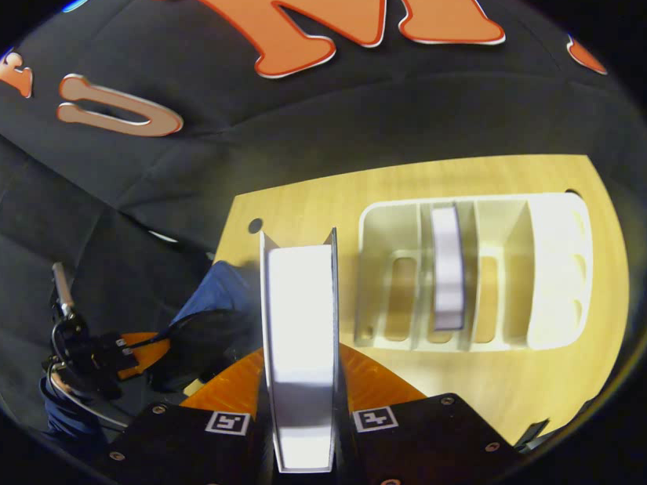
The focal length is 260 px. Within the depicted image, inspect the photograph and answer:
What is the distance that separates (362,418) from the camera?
6.7 centimetres

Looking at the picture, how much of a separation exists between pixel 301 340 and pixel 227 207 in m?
0.826

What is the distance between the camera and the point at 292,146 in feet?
1.669

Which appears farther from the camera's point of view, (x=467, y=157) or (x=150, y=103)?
(x=467, y=157)

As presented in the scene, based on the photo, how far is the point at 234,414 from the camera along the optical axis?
6.9 centimetres

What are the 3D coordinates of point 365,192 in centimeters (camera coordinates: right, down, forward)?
(10.4, -13.7, 60.0)

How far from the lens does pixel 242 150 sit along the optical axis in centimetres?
51.8

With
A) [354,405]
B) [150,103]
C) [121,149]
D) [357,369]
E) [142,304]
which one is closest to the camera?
[354,405]

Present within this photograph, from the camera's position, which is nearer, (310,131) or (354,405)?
(354,405)

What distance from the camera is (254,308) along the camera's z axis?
49.6 centimetres

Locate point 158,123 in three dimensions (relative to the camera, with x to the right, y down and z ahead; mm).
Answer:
(-310, -265, 364)

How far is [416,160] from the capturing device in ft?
1.770

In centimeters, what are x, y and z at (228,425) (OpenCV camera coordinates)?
(-2.9, 7.1, 6.0)

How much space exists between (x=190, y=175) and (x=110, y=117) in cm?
31.2

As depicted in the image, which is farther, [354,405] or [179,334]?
[179,334]

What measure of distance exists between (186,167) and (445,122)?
2.022 ft

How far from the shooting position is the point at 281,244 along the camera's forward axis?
64.9cm

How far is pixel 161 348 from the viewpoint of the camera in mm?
317

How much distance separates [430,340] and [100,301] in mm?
1012

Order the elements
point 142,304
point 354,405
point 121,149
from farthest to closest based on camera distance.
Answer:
point 142,304
point 121,149
point 354,405

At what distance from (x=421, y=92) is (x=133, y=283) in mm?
1101

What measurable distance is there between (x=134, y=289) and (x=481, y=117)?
1.206m

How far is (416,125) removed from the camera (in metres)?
0.401
